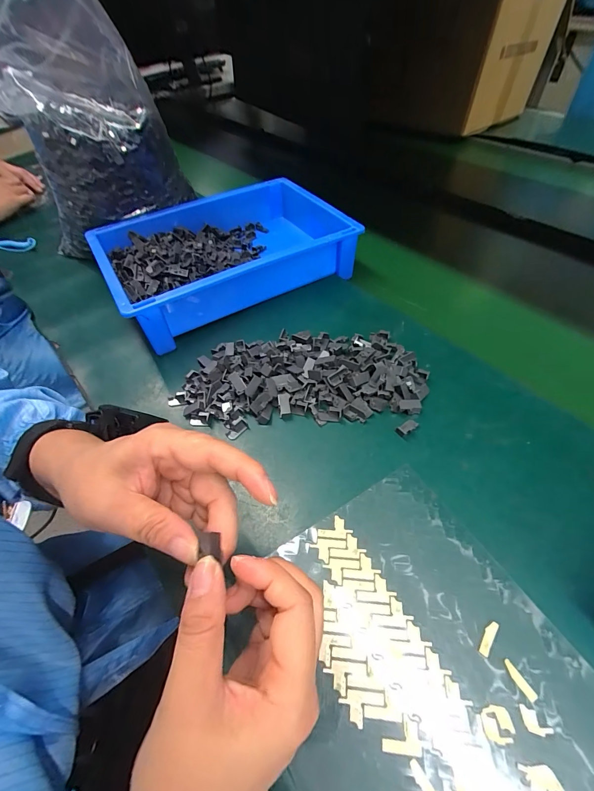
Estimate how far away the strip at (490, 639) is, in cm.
22.2
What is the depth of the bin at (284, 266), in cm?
47.1
